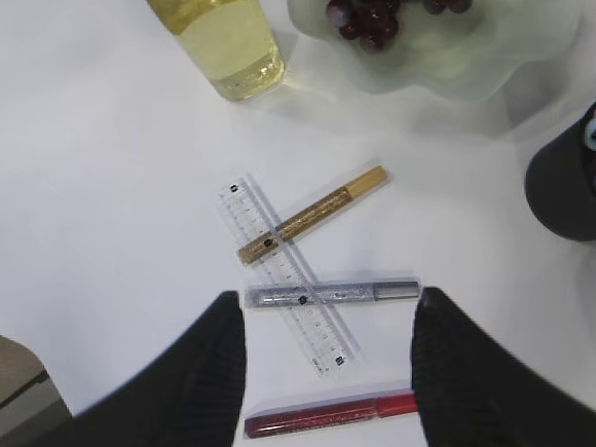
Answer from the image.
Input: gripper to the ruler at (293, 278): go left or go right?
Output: Left.
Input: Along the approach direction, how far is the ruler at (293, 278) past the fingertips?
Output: About 0.224 m.
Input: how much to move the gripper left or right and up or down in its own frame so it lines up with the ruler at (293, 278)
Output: 0.021 m left, then 0.142 m down.
